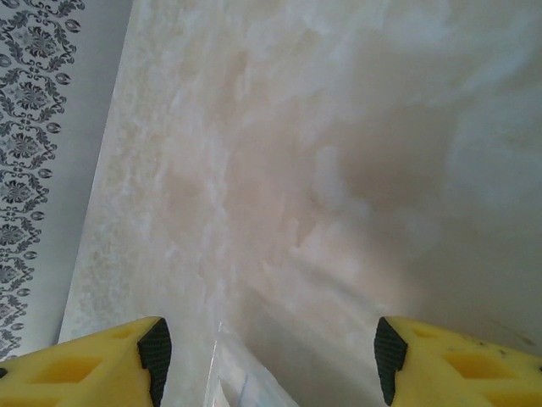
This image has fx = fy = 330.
Pixel column 191, row 57 sits 22.6 centimeters from the camera.
In this image, the depth of pixel column 501, row 48 is roughly 8.6 centimeters.
Pixel column 69, row 184 and pixel column 19, row 206 are 6.2 centimeters apart.
The estimated depth of pixel column 489, row 109 from the camera is 8.7 centimeters.
Checking pixel column 537, row 274 against pixel column 19, row 206, the farther from the camera turns out to be pixel column 19, row 206.
